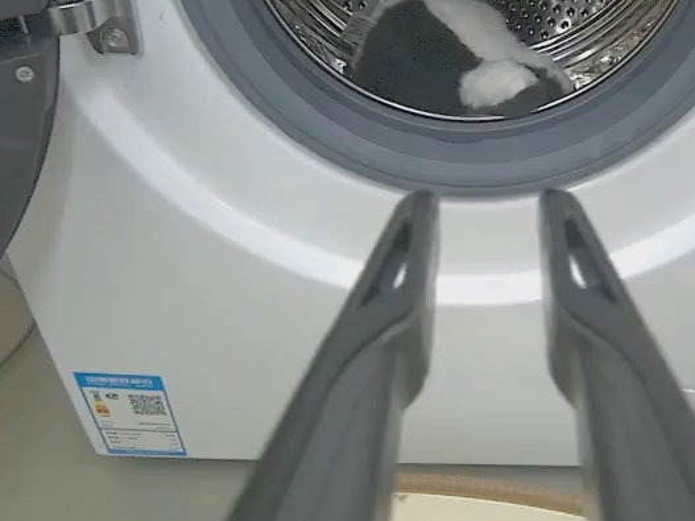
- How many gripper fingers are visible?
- There are two gripper fingers.
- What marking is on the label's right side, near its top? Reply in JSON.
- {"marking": "QR code"}
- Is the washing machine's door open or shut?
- Open
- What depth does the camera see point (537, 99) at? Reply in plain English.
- About 45.6 cm from the camera.
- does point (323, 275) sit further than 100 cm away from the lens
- no
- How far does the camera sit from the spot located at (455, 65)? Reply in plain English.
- Close to 51.8 cm.
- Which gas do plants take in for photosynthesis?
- Carbon dioxide
